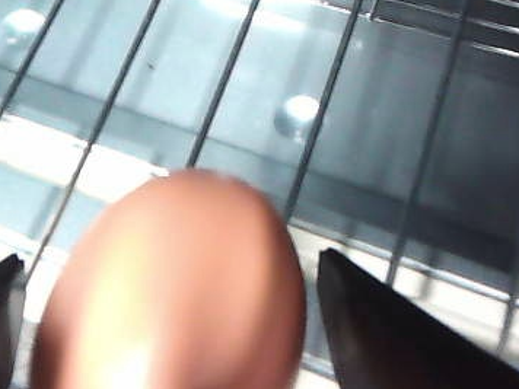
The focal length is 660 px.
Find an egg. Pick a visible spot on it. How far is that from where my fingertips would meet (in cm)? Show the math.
Where the fingertips would meet: pixel (175, 272), depth ≈ 12.3 cm
Egg: pixel (169, 335), depth ≈ 9.2 cm
Forward = object depth − fingertip depth = 9.2 − 12.3 = -3.1 cm
Right of the fingertips ≈ -0.1 cm
Down from the fingertips ≈ 0.1 cm
Distance = √(forward² + right² + down²) = √((-3.1)² + (-0.1)² + 0.1²) = 3.1 cm
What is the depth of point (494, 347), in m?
0.16
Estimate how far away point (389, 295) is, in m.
0.10
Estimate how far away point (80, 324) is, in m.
0.10
